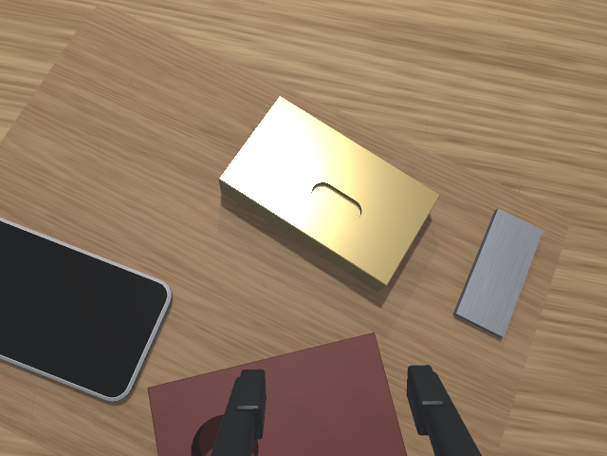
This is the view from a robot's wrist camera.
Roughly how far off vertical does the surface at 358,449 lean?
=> 90°
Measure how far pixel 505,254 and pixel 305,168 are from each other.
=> 14cm
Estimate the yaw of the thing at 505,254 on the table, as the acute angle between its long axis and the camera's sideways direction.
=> 64°
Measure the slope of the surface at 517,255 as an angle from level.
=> 0°
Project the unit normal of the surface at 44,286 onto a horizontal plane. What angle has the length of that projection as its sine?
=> 0°
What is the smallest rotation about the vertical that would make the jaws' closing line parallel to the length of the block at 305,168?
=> 34°
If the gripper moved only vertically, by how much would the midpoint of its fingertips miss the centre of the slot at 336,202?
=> 10cm
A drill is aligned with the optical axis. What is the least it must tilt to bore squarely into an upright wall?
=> 74°
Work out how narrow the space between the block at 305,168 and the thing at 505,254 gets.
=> 4cm
